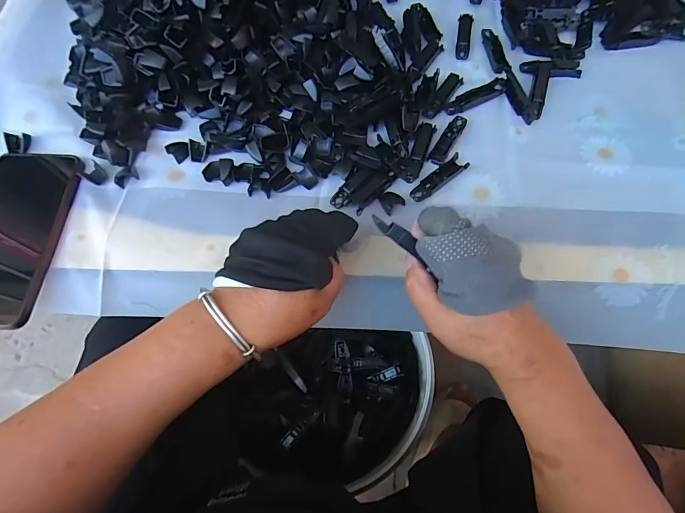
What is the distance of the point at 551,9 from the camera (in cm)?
44.4

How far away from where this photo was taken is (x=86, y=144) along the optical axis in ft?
1.373

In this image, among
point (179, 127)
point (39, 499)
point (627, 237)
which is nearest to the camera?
point (39, 499)

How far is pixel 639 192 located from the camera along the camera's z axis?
14.04 inches

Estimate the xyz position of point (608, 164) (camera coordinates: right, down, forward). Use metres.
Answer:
(0.262, -0.091, 0.375)

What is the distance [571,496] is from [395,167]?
0.947ft

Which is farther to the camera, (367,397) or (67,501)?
(367,397)

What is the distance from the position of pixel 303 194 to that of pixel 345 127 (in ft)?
0.249

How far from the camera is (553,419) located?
252 mm

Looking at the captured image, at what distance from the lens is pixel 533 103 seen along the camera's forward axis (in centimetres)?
40.0

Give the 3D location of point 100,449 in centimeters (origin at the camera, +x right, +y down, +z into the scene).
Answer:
(-13.9, 11.2, 24.6)

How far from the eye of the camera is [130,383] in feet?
0.846

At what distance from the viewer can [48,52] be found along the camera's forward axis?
0.474 m

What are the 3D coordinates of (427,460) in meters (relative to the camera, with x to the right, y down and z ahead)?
(0.095, 0.225, 0.436)

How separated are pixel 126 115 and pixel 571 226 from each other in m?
0.445

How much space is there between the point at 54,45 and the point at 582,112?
579 millimetres

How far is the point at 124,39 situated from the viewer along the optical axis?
42.7 centimetres

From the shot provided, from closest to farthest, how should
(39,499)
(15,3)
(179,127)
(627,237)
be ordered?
(39,499) < (627,237) < (179,127) < (15,3)

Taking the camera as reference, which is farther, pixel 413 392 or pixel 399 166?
pixel 413 392

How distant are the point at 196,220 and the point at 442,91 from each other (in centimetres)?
27.7

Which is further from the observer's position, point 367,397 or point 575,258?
point 367,397

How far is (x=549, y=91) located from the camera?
1.359ft

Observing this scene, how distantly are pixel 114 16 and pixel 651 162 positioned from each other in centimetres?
56.5
